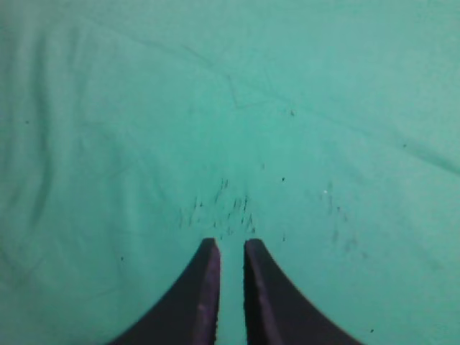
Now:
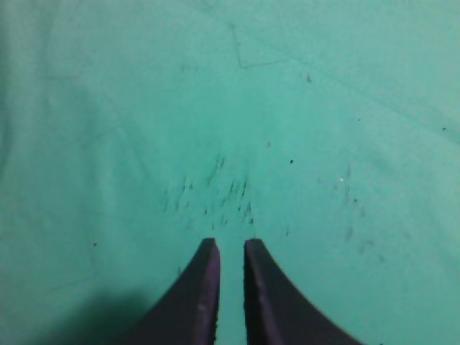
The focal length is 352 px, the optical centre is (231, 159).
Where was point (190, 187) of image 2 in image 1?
[201, 206]
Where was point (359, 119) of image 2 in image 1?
[335, 142]
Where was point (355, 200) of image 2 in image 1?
[338, 207]
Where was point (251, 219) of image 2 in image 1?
[253, 229]
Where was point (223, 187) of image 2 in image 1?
[228, 204]
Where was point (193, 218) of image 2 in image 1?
[204, 231]
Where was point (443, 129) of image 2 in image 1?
[404, 145]
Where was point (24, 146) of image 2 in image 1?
[62, 180]
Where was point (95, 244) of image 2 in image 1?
[122, 258]
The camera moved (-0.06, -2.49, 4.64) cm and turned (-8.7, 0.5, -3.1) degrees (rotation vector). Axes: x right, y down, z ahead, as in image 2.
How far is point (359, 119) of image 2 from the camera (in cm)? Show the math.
Match in image 1: (335, 142)
Lens distortion: small
Corrected for the turn = (335, 142) rotated by (8.7, -0.5, 3.1) degrees = (336, 93)
Disparity in y = 93 - 119 = -26 px
Pixels from centre = 93 - 159 = -66 px
Depth = (focal length * move down - pixels from centre * move ahead) / disparity = (352 * (-2.49) - (-66) * 4.64) / (-26) = (-876.48 - (-306.24)) / (-26) = -570.24 / (-26) = 21.9 cm
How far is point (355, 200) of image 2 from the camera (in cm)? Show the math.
Match in image 1: (338, 207)
Lens distortion: small
Corrected for the turn = (338, 207) rotated by (8.7, -0.5, 3.1) degrees = (332, 159)
Disparity in y = 159 - 200 = -41 px
Pixels from centre = 159 - 159 = 0 px
Depth = (focal length * move down - pixels from centre * move ahead) / disparity = (352 * (-2.49) - 0 * 4.64) / (-41) = (-876.48 - 0) / (-41) = -876.48 / (-41) = 21.4 cm
